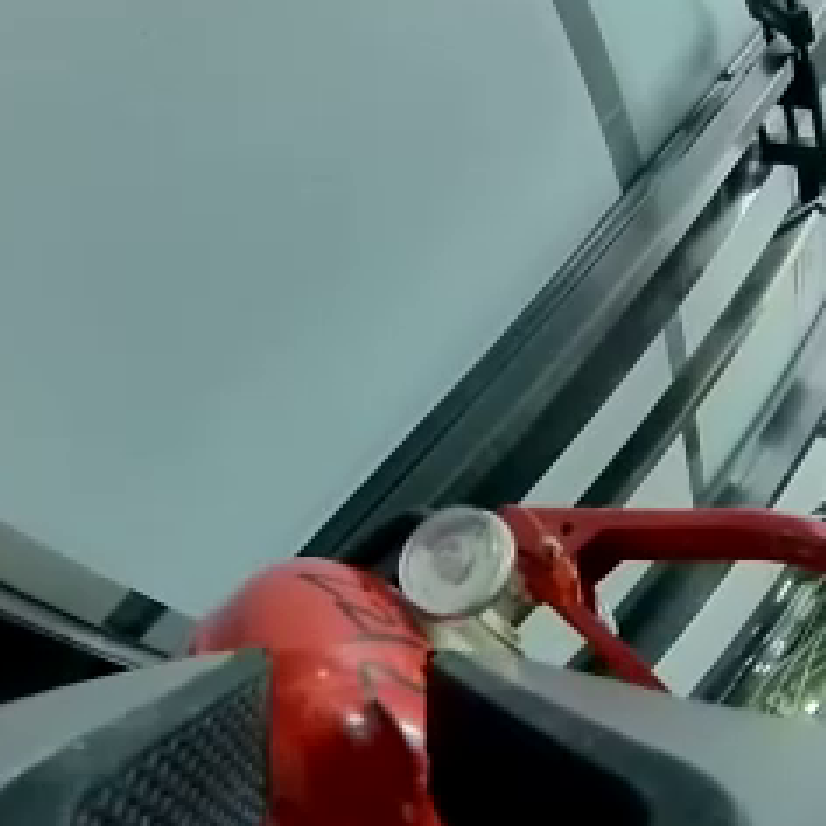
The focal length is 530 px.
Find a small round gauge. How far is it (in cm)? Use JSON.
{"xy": [456, 561], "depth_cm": 14.5}
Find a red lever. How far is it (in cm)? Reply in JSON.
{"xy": [719, 540], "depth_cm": 12.0}
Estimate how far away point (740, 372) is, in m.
0.848
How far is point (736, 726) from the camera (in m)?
0.065
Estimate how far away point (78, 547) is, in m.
0.359
